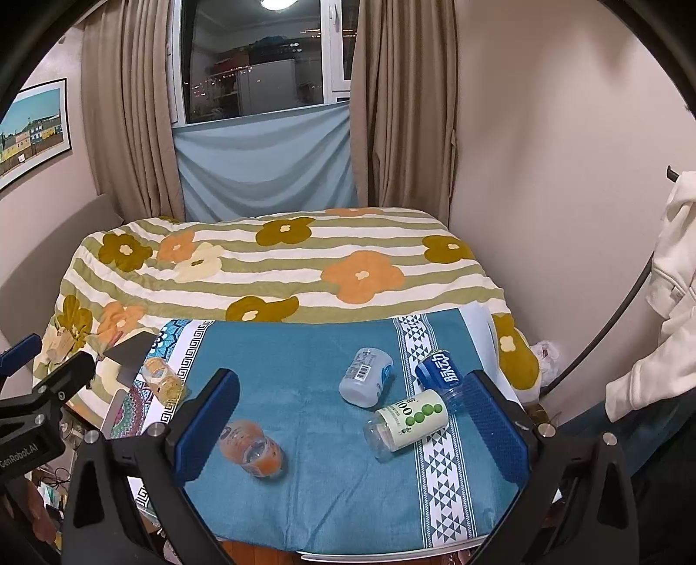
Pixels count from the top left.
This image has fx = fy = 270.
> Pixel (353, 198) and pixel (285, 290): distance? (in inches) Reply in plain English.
Measured point to point, pixel (353, 198) and pixel (285, 290) are 37.6 in apart.
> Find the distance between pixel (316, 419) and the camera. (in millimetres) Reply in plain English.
The distance between the lens and pixel (316, 419) is 366 mm.
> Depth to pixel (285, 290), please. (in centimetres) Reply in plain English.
The camera is separated from pixel (285, 290) by 88.3 cm.
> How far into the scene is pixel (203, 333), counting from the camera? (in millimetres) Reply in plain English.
From the viewpoint of this photo, pixel (203, 333) is 498 mm away.
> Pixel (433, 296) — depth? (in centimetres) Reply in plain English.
Looking through the camera, pixel (433, 296) is about 80.9 cm away.
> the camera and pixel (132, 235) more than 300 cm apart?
No
